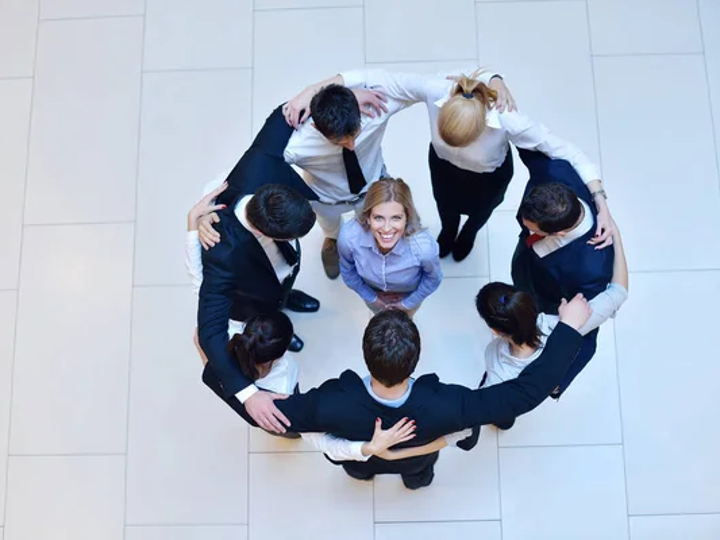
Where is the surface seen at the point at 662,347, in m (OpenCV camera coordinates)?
(1.34, 0.34, 3.01)

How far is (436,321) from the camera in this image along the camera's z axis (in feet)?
9.99

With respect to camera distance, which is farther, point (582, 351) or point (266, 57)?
point (266, 57)

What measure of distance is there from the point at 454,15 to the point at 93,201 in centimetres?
200

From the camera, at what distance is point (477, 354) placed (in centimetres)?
301

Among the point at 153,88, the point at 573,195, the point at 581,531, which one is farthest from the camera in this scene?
the point at 153,88

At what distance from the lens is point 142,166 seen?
10.7 ft

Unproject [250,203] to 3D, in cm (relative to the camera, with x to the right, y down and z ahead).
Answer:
(-34, -21, 207)

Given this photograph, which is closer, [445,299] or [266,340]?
[266,340]

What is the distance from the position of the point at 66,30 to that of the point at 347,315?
2082 mm

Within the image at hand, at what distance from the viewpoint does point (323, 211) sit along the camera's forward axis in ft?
8.80

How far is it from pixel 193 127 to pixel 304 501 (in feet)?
6.04

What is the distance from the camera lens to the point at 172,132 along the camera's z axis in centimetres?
329

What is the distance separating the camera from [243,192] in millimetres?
2209

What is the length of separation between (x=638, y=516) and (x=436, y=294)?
1247mm

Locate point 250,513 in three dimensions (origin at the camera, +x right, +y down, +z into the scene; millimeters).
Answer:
(-468, 1042, 2861)

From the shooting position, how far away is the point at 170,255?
3.15 m

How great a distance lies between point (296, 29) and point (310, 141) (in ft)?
4.39

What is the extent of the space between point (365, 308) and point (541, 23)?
5.49ft

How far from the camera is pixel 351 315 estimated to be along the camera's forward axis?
3061 millimetres

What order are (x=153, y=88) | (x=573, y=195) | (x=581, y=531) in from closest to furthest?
(x=573, y=195)
(x=581, y=531)
(x=153, y=88)

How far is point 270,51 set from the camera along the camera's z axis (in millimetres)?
3370
